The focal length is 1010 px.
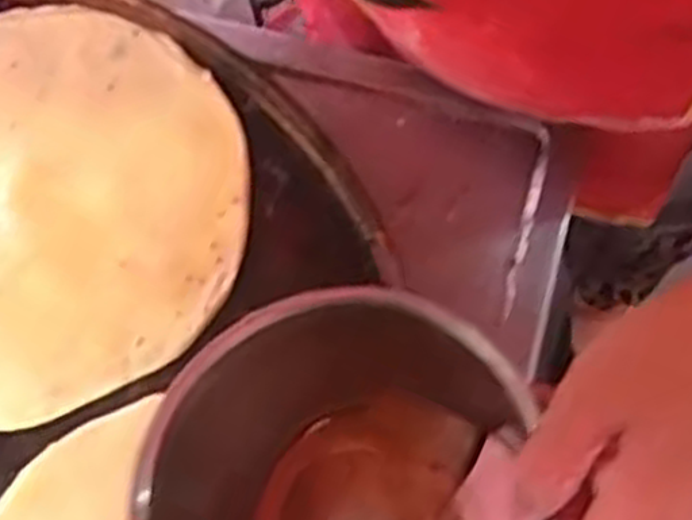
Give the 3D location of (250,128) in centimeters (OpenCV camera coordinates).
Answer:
(-5.5, -7.5, 58.5)

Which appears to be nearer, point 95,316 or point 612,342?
point 612,342

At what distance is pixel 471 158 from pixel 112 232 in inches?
8.65

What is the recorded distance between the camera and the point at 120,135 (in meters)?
0.59

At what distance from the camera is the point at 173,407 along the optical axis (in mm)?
391

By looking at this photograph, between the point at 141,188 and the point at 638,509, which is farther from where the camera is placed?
the point at 141,188

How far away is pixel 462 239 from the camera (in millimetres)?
612

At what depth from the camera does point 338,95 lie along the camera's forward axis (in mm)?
628

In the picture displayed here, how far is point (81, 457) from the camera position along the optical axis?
0.53 metres

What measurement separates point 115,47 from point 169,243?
0.13 metres

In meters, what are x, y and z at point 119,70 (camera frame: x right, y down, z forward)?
(-0.134, -0.111, 0.596)

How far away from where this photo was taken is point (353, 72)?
2.078ft

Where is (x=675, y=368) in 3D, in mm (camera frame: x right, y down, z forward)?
(98, 32, 305)

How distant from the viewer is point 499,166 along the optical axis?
0.62 meters

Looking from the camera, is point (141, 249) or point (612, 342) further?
point (141, 249)

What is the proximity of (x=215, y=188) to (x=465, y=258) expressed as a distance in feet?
0.51

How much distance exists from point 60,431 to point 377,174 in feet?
0.79

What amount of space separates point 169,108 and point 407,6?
0.16 meters

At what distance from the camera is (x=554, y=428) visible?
0.33m

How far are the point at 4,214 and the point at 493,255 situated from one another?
0.29 metres

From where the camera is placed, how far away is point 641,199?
2.314 feet
